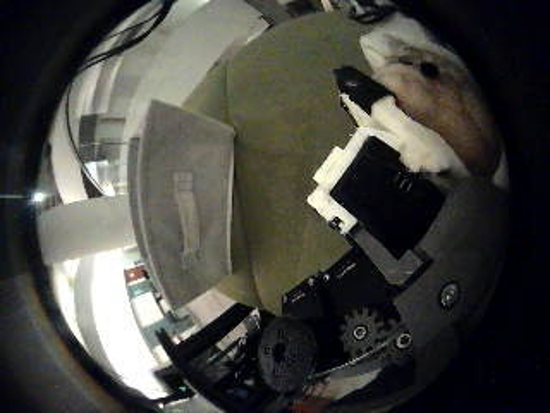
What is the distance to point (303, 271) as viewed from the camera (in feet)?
0.617

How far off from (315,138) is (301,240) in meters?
0.142

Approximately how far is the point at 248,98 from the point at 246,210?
0.210 m

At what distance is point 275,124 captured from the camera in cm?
17.7

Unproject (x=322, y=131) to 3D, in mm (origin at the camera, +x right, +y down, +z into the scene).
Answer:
(62, -92, 146)

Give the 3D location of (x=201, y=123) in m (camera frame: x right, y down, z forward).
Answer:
(-0.106, -0.118, 0.155)

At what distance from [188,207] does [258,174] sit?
0.119 metres

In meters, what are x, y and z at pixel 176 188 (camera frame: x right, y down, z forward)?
(-0.130, -0.020, 0.146)

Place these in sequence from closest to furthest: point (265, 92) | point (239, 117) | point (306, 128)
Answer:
point (306, 128) → point (265, 92) → point (239, 117)

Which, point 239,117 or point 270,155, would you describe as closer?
point 270,155

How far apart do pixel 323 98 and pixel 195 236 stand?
0.278m

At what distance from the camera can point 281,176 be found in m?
0.186

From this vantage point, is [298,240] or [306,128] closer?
[306,128]

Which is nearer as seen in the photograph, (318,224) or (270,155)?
(318,224)

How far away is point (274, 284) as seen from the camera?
0.225m

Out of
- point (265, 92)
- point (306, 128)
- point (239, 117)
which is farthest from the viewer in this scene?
point (239, 117)

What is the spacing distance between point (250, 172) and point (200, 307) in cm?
325.1

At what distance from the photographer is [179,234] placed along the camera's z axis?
0.526 feet

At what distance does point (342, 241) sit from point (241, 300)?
32.4cm

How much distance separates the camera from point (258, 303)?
26.7 cm

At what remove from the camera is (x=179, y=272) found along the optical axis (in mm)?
162

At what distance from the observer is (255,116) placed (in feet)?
0.635

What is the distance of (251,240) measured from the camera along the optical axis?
0.773 ft
